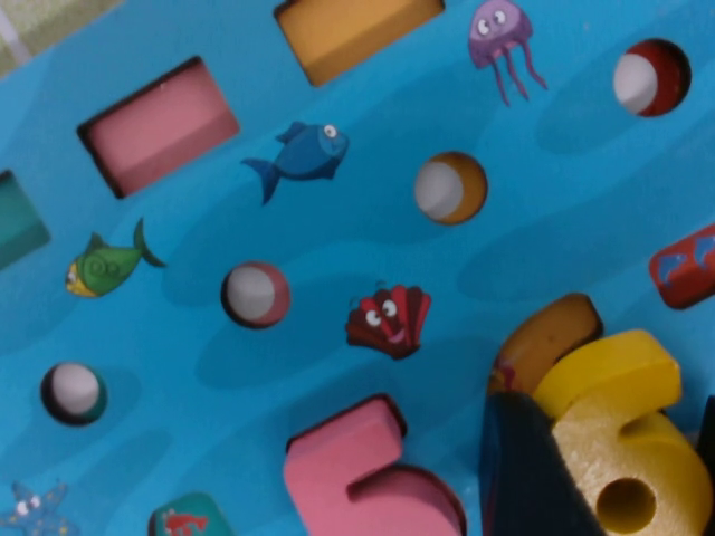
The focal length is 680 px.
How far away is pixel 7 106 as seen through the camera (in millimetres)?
119

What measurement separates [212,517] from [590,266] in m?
0.084

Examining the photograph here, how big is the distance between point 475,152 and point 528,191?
0.038ft

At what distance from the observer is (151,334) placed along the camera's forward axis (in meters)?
0.124

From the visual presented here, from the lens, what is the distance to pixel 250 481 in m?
0.128

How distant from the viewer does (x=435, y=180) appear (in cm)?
12.0

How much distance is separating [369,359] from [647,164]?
0.192 feet

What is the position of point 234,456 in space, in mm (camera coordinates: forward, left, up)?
(127, 23, -34)

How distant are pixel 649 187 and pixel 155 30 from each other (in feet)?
0.288

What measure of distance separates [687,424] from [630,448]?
0.023 meters

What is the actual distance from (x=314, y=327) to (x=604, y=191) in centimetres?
5.6

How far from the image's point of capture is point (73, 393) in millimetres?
129

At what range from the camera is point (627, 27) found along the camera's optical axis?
112 millimetres

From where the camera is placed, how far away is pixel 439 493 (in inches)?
4.91

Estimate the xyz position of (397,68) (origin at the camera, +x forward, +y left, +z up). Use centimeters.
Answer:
(11.5, -0.6, 3.5)

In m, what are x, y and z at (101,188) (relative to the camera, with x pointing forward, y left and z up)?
(0.120, 0.045, 0.015)

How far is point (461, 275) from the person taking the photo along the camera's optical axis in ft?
0.395

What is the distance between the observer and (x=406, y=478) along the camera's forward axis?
4.85 inches
